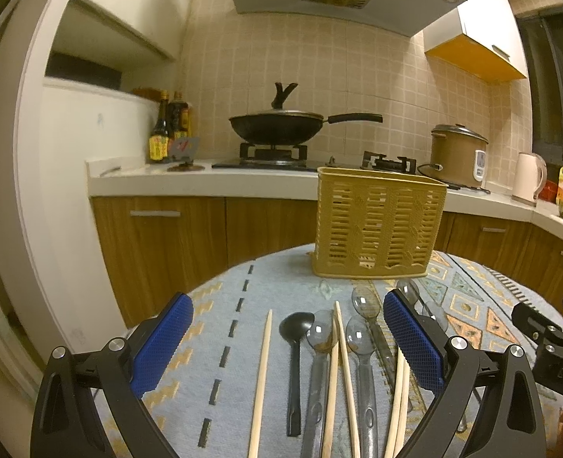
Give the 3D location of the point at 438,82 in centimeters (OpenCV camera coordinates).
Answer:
(82.5, -77.6, 88.1)

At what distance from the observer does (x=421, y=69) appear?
0.865 metres

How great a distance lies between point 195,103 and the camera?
3.081 ft

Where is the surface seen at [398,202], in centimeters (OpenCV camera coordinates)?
(15.0, -3.4, 28.0)

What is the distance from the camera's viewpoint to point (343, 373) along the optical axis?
6.98 inches

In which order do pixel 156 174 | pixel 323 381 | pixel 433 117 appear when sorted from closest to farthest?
pixel 323 381 → pixel 156 174 → pixel 433 117

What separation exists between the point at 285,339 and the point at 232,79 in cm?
106.7

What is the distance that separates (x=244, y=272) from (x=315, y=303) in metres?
0.118

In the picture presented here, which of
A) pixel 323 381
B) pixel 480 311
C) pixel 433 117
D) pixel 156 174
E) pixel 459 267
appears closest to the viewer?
pixel 323 381

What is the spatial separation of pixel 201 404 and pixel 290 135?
680mm

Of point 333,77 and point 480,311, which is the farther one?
point 333,77

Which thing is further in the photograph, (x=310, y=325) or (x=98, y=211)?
(x=98, y=211)

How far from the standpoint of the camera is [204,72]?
89.1 centimetres

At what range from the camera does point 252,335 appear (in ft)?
0.737

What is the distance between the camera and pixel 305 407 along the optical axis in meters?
0.147

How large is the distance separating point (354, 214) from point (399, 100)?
3.288 ft

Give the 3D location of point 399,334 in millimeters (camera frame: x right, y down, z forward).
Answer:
(51, 46, 88)

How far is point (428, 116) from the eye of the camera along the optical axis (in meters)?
0.951

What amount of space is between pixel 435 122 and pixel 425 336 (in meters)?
1.301

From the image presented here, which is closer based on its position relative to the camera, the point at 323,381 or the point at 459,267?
the point at 323,381

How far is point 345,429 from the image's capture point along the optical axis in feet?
0.410

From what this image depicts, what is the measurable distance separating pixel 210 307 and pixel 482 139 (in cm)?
104.5

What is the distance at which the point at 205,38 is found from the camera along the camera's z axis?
82.6 centimetres
